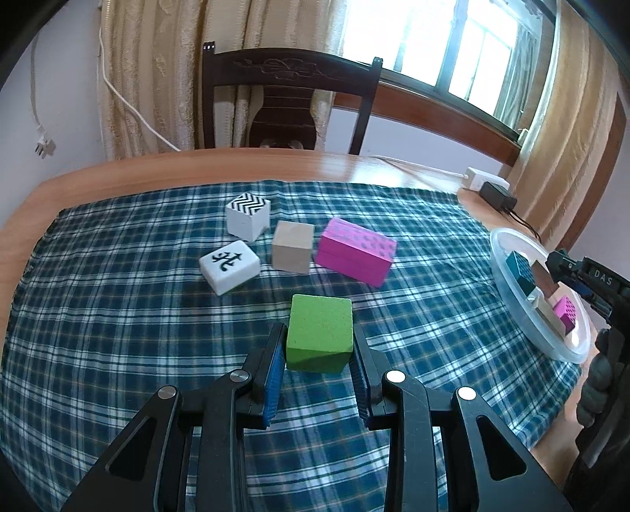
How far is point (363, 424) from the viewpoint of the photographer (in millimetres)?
120

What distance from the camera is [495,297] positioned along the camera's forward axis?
21.5 cm

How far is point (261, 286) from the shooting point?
182 millimetres

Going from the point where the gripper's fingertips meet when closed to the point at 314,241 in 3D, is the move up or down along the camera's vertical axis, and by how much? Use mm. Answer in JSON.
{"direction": "up", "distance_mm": 59}

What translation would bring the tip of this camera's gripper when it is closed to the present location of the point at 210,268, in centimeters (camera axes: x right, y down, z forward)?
(-7.5, -3.3, 3.2)

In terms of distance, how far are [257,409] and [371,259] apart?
0.467 ft

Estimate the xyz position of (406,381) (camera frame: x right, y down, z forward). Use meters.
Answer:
(0.031, 0.039, 0.073)

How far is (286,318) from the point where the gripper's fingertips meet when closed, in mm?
41

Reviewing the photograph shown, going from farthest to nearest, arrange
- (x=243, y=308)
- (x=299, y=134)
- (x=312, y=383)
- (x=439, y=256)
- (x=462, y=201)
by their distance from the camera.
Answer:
1. (x=299, y=134)
2. (x=462, y=201)
3. (x=439, y=256)
4. (x=243, y=308)
5. (x=312, y=383)

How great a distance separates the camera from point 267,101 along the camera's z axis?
0.44 meters

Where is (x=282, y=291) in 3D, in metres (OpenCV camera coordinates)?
(-0.025, 0.019, 0.182)

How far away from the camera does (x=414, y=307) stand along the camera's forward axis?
192mm

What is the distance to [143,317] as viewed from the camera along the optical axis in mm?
142

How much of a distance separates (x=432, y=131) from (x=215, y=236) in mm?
835

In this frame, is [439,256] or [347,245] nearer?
[347,245]

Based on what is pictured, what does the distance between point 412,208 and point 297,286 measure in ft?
0.72

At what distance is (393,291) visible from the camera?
0.657ft

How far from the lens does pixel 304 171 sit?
1.127 ft

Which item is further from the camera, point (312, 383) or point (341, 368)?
point (312, 383)

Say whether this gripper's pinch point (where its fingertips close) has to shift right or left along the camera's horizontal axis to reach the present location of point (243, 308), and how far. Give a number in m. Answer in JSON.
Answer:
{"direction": "left", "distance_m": 0.051}

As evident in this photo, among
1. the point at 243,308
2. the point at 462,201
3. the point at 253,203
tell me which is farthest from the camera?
the point at 462,201

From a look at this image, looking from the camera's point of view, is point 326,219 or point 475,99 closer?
point 326,219

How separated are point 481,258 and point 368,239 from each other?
186mm

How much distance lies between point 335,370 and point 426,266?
0.546 feet

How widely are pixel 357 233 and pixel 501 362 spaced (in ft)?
0.58

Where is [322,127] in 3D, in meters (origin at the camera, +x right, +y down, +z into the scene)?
(0.016, -0.349, 0.533)

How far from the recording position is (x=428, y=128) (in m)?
0.69
